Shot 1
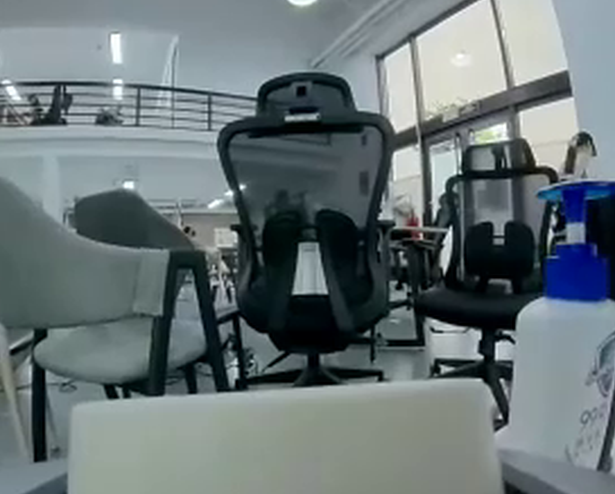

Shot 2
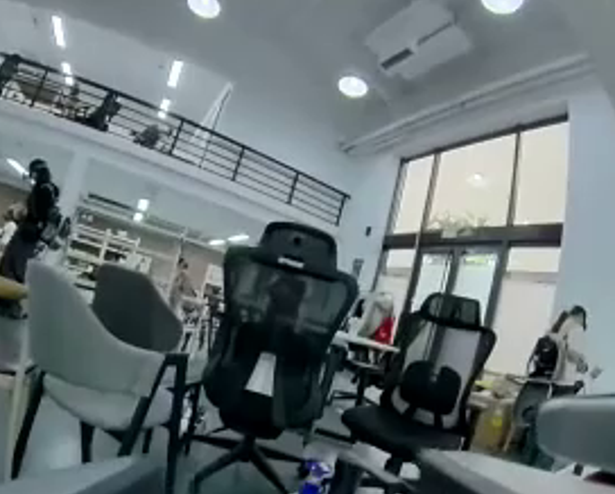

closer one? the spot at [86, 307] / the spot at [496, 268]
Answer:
The spot at [86, 307].
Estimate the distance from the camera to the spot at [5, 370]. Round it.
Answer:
About 77 cm.
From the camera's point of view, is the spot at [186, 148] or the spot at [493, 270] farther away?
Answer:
The spot at [186, 148].
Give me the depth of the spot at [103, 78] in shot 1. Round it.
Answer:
About 534 cm.
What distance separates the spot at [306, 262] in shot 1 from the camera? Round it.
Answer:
About 100 cm.
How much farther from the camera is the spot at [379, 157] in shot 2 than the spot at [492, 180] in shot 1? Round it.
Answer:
528 cm.
